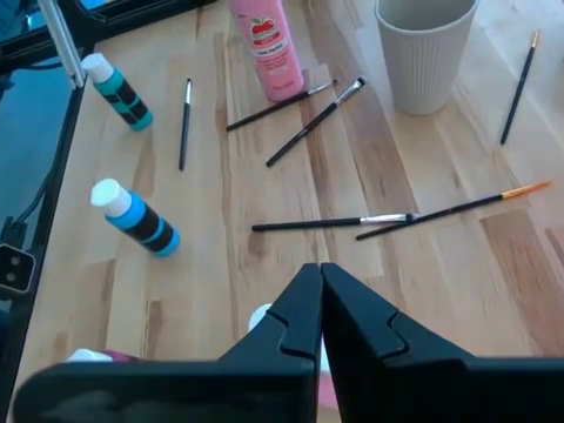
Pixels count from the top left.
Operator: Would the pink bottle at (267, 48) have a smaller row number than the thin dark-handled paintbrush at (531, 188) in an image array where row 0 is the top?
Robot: yes
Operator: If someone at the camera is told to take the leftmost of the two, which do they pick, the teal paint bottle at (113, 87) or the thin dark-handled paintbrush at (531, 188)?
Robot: the teal paint bottle
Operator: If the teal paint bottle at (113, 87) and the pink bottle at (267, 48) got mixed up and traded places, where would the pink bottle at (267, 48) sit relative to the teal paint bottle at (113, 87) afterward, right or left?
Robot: left
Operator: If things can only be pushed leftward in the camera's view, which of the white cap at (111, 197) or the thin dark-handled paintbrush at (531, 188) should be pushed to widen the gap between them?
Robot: the white cap
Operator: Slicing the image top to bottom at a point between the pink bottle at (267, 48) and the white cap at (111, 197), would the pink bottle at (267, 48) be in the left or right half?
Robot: right
